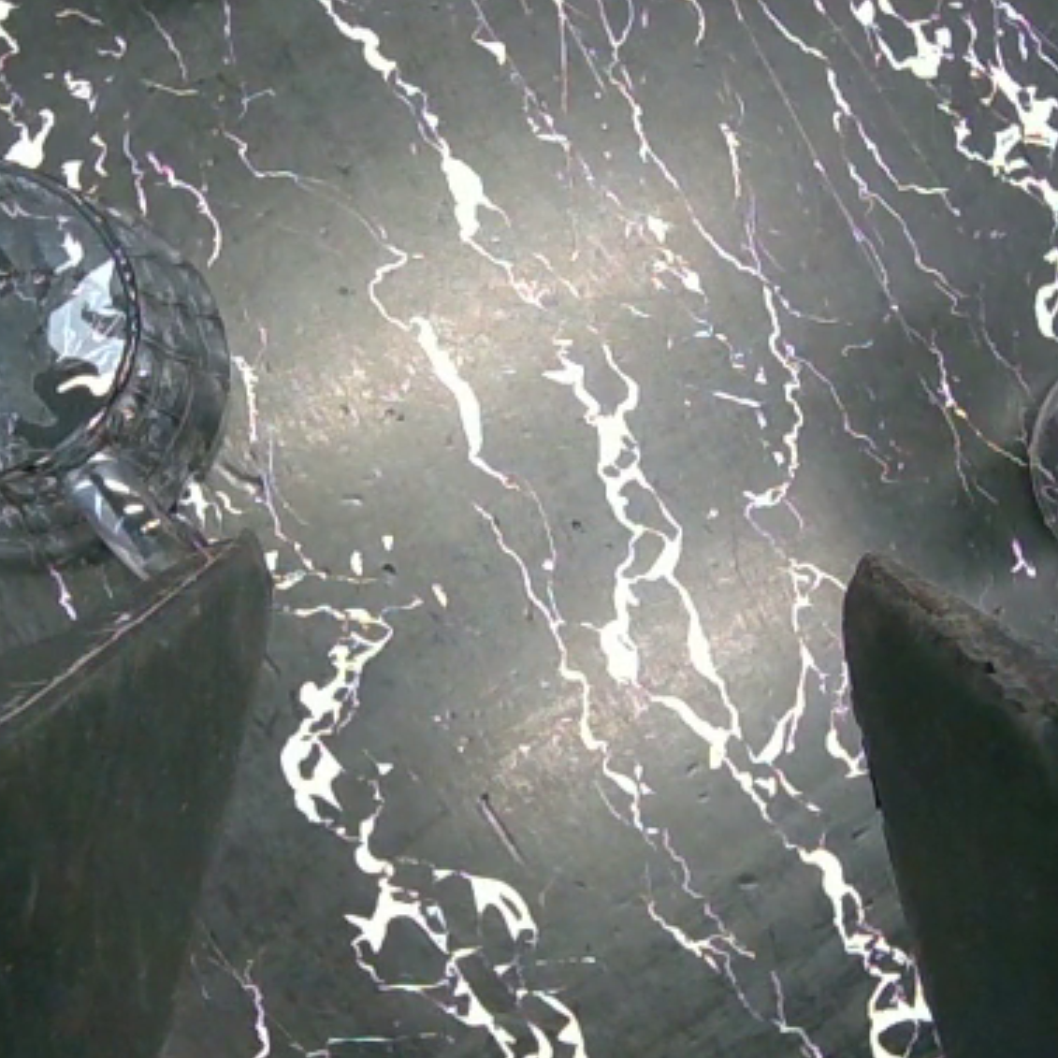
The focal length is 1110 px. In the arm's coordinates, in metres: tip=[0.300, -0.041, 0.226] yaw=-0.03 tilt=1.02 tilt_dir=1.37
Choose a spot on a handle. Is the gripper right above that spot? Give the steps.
Handle: at (99, 492)
Spot straight below the gripper: (379, 575)
Error right in the image ≈ -0.076 m
Error up in the image ≈ 0.019 m
Image right, in the arm's axes = (cos(yaw), sin(yaw)) = (cos(-0.03), sin(-0.03)) = (1.000, -0.030)
Image up, in the arm's axes = (-sin(yaw), cos(yaw)) = (0.030, 1.000)
Move = error right · image right + error up · image up = -0.076 · (1.000, -0.030) + 0.019 · (0.030, 1.000) = (-0.075, 0.021) m
Goal = tip + move = (0.300, -0.041) + (-0.075, 0.021) = (0.225, -0.020) m
Length of the move = √((-0.075)² + 0.021²) = 0.078 m
Lined up (within 0.02 m)? 0.078 ≥ 0.02, so no
